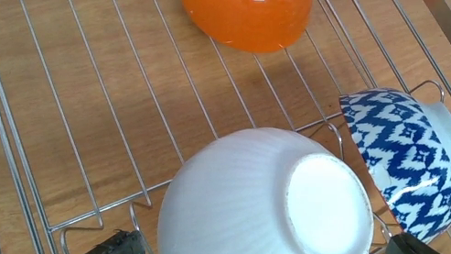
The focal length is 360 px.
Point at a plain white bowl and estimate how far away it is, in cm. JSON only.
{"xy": [265, 219], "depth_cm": 15.2}
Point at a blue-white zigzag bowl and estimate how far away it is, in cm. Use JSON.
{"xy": [417, 155], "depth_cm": 20.2}
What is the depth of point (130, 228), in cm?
24.1
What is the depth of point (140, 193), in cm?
24.8
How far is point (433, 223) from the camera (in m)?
0.210
